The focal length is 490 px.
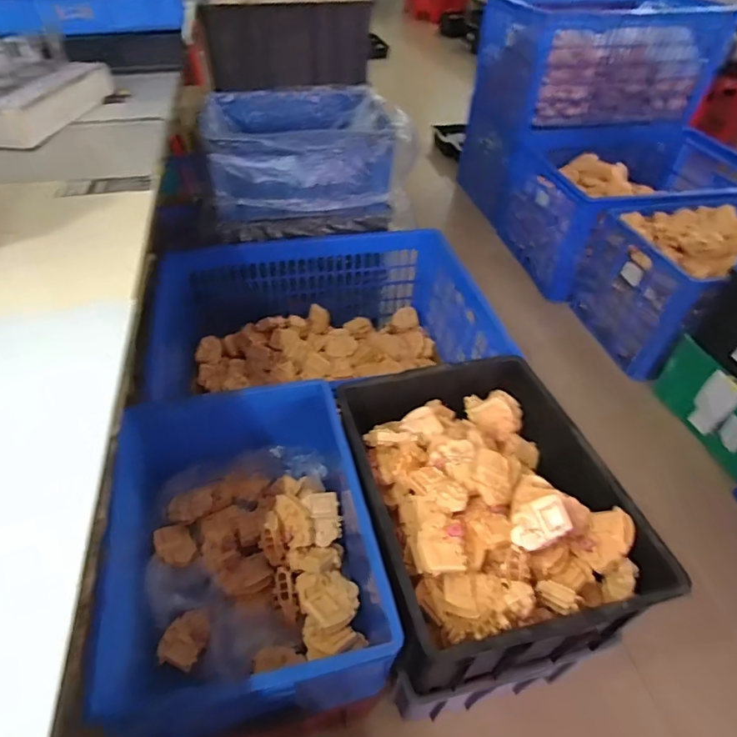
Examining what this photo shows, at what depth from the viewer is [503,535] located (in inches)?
30.13

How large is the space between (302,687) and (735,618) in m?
1.105

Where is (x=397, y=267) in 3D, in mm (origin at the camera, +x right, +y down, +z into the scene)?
(85, -307, 1542)

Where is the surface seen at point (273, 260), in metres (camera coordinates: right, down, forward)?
(-0.279, -0.311, 1.439)

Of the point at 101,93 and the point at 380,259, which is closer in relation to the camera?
the point at 101,93

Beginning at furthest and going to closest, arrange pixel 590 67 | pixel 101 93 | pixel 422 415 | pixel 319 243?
pixel 590 67 > pixel 319 243 > pixel 101 93 > pixel 422 415

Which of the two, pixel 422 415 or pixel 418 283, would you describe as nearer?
pixel 422 415

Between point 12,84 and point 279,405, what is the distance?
0.877 meters

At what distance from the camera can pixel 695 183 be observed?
231.9cm

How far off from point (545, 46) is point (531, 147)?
14.33 inches

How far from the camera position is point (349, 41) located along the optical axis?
62.16 inches

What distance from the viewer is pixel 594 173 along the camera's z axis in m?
2.179

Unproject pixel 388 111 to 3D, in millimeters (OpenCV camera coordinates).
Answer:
(52, -737, 1479)

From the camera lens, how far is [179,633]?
78.7 cm

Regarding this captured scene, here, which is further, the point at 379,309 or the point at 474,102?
the point at 474,102

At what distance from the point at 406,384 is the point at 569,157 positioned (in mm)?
1753

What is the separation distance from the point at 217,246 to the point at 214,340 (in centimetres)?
26.8

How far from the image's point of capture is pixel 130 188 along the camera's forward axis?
0.861 m

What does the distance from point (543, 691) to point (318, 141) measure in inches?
53.71

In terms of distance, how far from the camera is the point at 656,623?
4.025ft

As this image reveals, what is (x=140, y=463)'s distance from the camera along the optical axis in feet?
2.772

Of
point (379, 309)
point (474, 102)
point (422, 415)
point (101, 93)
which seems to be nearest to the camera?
point (422, 415)

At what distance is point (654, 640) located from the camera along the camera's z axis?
121.0 cm
